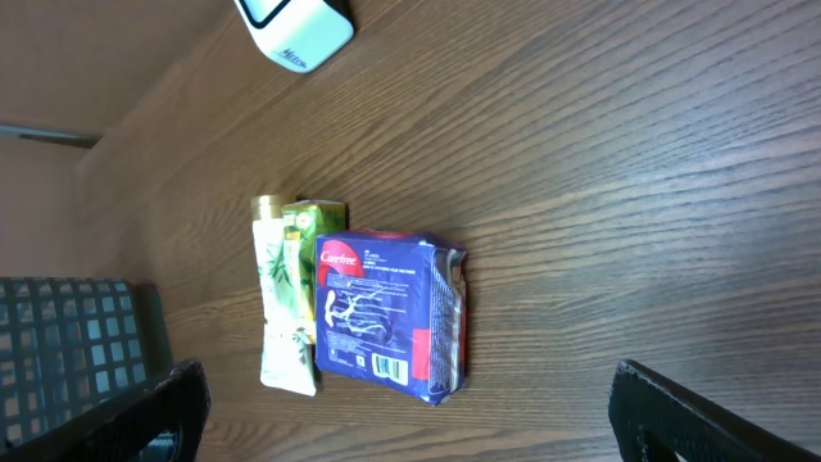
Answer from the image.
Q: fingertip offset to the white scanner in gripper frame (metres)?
0.102 left, then 0.080 up, then 0.361 forward
